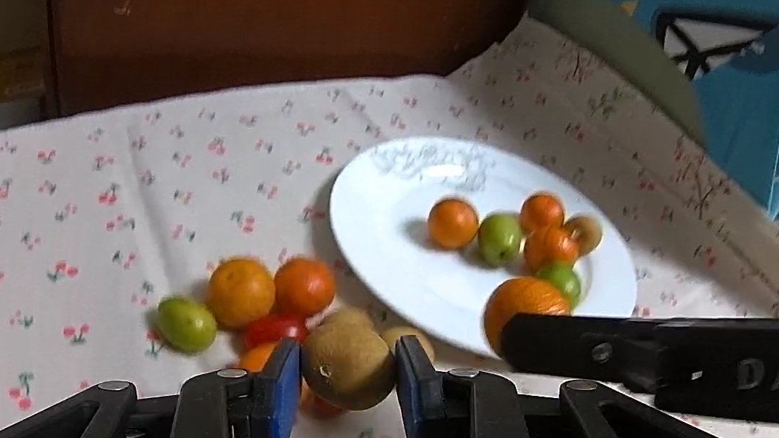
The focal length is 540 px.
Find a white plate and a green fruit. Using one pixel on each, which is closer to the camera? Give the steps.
White plate: pixel (386, 194), depth ≈ 36.0 cm
Green fruit: pixel (184, 322), depth ≈ 24.0 cm
Comparison: 24.0 < 36.0
Closer: green fruit
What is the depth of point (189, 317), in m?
0.241
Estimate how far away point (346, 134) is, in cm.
42.3
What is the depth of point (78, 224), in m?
0.297
